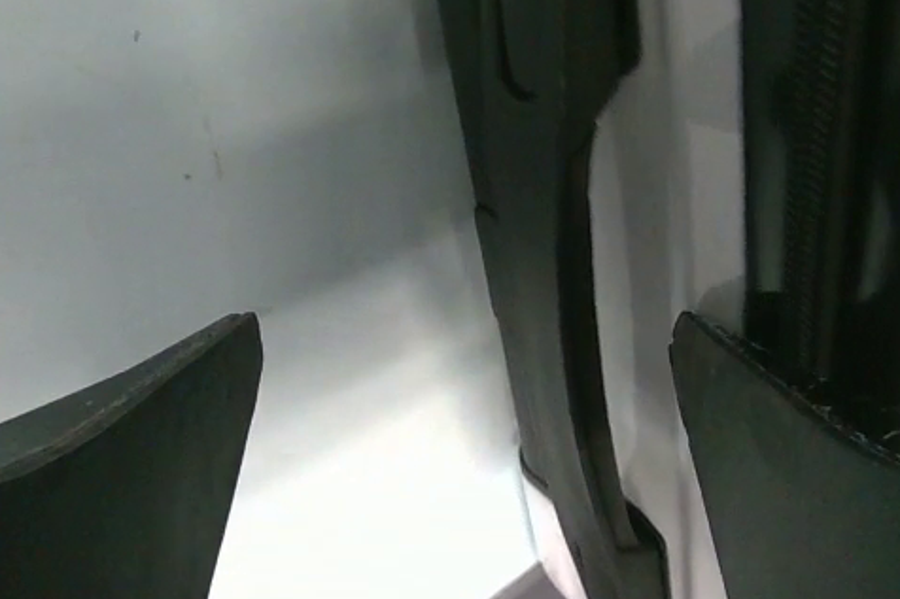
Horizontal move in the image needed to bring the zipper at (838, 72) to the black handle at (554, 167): left.
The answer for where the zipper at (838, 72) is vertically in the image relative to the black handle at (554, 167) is up.
